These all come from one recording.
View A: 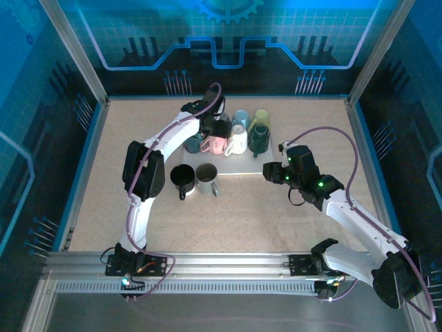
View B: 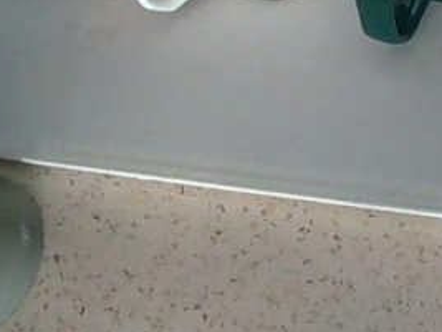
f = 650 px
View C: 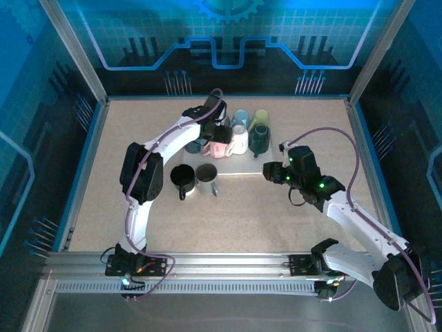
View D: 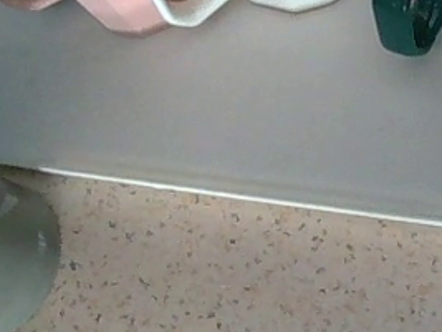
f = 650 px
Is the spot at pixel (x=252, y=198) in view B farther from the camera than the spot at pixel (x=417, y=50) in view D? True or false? true
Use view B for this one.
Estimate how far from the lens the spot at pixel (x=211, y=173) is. around 29.0 cm
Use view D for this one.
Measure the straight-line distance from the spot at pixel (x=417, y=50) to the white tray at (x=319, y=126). around 5.7 cm
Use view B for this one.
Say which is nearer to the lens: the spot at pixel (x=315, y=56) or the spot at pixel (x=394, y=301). the spot at pixel (x=394, y=301)
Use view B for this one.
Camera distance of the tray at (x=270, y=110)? around 28.7 cm
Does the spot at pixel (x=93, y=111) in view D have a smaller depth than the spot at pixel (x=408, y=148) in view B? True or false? false
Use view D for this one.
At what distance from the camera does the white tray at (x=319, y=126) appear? around 28.1 cm
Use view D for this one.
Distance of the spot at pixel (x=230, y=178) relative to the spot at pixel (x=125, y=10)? around 9.5 cm
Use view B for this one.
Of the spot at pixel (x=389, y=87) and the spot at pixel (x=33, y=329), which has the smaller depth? the spot at pixel (x=389, y=87)
